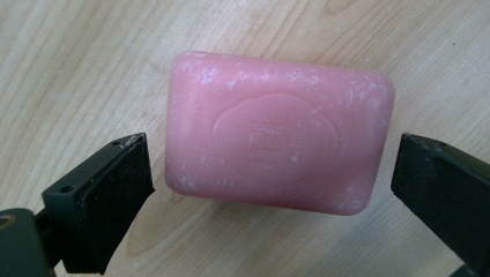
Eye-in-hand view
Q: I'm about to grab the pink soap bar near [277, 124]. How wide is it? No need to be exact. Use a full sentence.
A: Measured across, the pink soap bar near [277, 124] comes to 5 cm.
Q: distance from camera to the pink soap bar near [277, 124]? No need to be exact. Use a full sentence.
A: From where the picture was taken, the pink soap bar near [277, 124] is about 8 cm away.
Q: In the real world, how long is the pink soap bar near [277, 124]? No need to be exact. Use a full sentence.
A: The real-world length of the pink soap bar near [277, 124] comes to approximately 7 cm.
